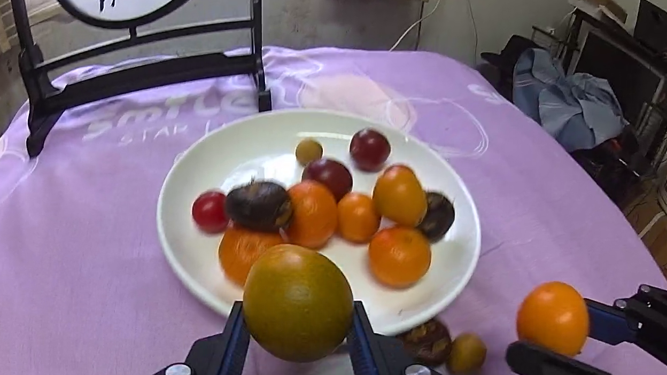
Question: Which way, right or left, should the view swing so the shot moves off the round green-orange citrus fruit at (x=298, y=304) and onto the small yellow-green fruit at (x=466, y=350)? Format: JSON
Answer: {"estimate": "right"}

Question: If this photo were flipped horizontally, left to right, would the round green-orange citrus fruit at (x=298, y=304) be on the left or right side of the dark wrinkled fruit at (x=423, y=343)? Format: JSON
Answer: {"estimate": "right"}

Question: Is it false that the small yellow-green fruit at (x=466, y=350) is closer to the camera than the round green-orange citrus fruit at (x=298, y=304)? Format: JSON
Answer: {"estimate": "yes"}

